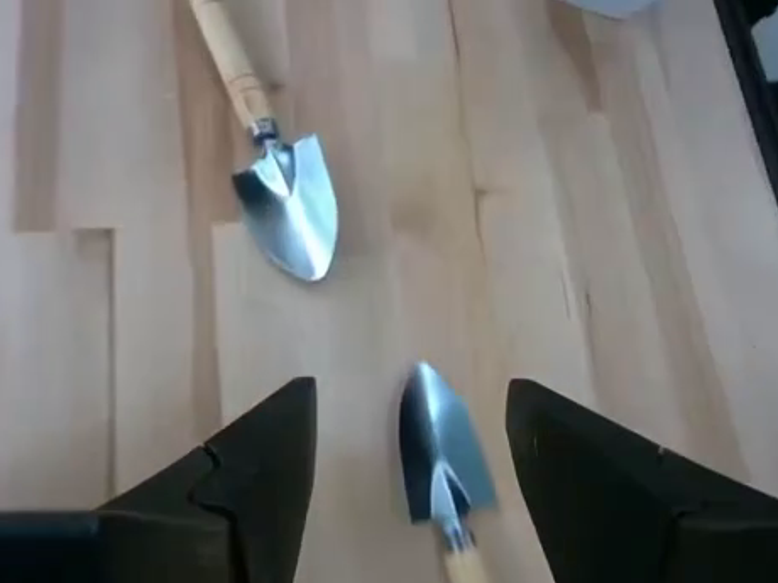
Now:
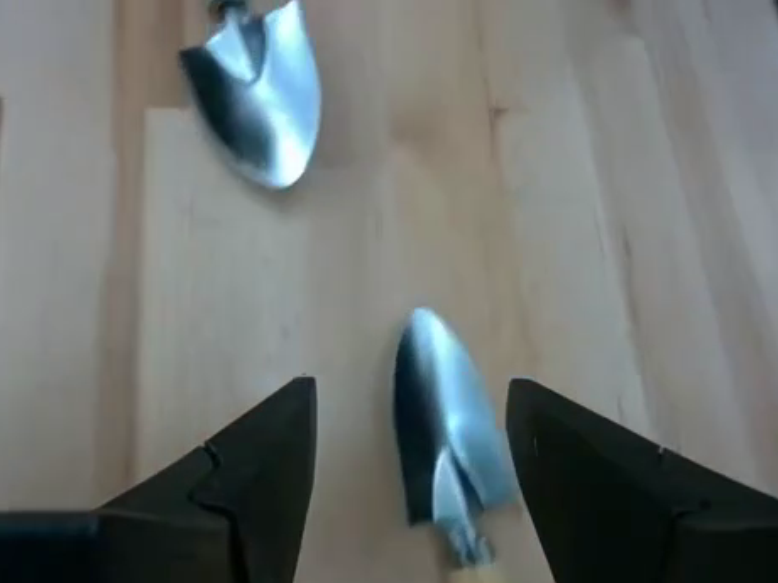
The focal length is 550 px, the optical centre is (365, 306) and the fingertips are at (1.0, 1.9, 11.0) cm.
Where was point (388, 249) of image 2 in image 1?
[394, 316]
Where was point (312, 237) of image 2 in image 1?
[337, 312]
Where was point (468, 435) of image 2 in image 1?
[457, 453]
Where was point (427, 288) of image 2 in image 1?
[424, 344]
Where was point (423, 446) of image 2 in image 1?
[422, 462]
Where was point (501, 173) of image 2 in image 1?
[483, 246]
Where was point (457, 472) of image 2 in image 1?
[449, 480]
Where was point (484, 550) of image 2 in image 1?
[468, 538]
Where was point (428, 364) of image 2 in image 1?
[426, 402]
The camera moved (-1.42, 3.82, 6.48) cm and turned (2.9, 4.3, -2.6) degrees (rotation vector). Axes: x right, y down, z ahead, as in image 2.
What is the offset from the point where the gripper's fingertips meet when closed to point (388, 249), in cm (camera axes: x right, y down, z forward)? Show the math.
Match in image 1: (394, 316)
Lens distortion: small
Without the rotation = (394, 316) rotated by (-2.9, -4.3, 2.6) degrees = (352, 344)
Shift in y = 344 − 249 = 95 px
Pixels from centre = 344 − 306 = 38 px
Depth = (focal length × move down − pixels from centre × move ahead) ÷ shift = (550 × 3.82 − 38 × 6.48) ÷ 95 = (2101 − 246.24) ÷ 95 = 1854.76 ÷ 95 = 19.5 cm
Right of the camera = (x − centre x) × depth ÷ focal length = (388 − 365) × 19.5 ÷ 550 = 0.8 cm
Down from the camera = (y − centre y) × depth ÷ focal length = (249 − 306) × 19.5 ÷ 550 = -2.0 cm
Offset = (right, down, depth) − fingertips = (0.8, -2.0, 19.5) − (1.0, 1.9, 11.0) = (-0.2, -3.9, 8.5) cm
Between the fingers? no
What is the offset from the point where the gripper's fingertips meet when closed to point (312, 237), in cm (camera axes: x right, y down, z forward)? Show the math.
Match in image 1: (337, 312)
Lens distortion: small
Without the rotation = (337, 312) rotated by (-2.9, -4.3, 2.6) degrees = (294, 338)
Shift in y = 338 − 237 = 101 px
Pixels from centre = 338 − 306 = 32 px
Depth = (focal length × move down − pixels from centre × move ahead) ÷ shift = (550 × 3.82 − 32 × 6.48) ÷ 101 = (2101 − 207.36) ÷ 101 = 1893.64 ÷ 101 = 18.7 cm
Right of the camera = (x − centre x) × depth ÷ focal length = (312 − 365) × 18.7 ÷ 550 = -1.8 cm
Down from the camera = (y − centre y) × depth ÷ focal length = (237 − 306) × 18.7 ÷ 550 = -2.3 cm
Offset = (right, down, depth) − fingertips = (-1.8, -2.3, 18.7) − (1.0, 1.9, 11.0) = (-2.8, -4.2, 7.7) cm
Between the fingers? no
